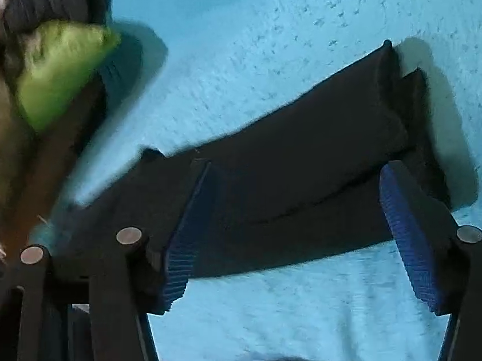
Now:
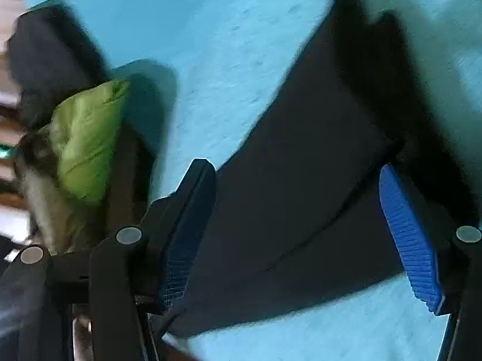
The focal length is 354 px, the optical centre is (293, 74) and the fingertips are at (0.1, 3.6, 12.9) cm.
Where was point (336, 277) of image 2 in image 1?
[310, 244]
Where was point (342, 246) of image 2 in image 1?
[326, 219]
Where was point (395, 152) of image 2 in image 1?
[402, 154]
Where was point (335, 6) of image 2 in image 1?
[380, 51]
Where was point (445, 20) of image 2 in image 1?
[461, 87]
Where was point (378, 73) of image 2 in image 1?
[402, 104]
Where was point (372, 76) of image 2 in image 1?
[397, 104]
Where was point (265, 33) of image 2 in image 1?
[293, 51]
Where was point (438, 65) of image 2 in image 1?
[448, 114]
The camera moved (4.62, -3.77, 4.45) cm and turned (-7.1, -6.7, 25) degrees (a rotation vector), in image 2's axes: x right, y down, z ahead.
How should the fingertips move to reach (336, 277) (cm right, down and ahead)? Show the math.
Match in image 1: (310, 244)
Lens distortion: too large to triangulate
Depth by eye ≈ 14.6 cm
Right of the camera ≈ 2.0 cm
Down from the camera ≈ 9.6 cm
From the fingertips = (right, down, depth) - fingertips = (2.0, 9.6, 14.6) - (0.1, 3.6, 12.9) = (1.9, 6.0, 1.7) cm
Between the fingers? no
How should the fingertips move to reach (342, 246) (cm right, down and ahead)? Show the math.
Match in image 1: (326, 219)
Lens distortion: large, but it mostly cancels out here
Corrected for the turn = (326, 219) rotated by (7.1, 6.7, -25) degrees = (414, 139)
Parallax in y = 139 - 246 = -107 px
Pixels from centre = 139 - 74 = 65 px
Depth = (focal length * move down - pixels from centre * move ahead) / parallax = (354 * (-3.77) - 65 * 4.45) / (-107) = (-1334.58 - 289.25) / (-107) = -1623.83 / (-107) = 15.2 cm
Right of the camera ≈ 2.3 cm
Down from the camera ≈ 8.2 cm
From the fingertips = (right, down, depth) - fingertips = (2.3, 8.2, 15.2) - (0.1, 3.6, 12.9) = (2.2, 4.6, 2.3) cm
Between the fingers? no
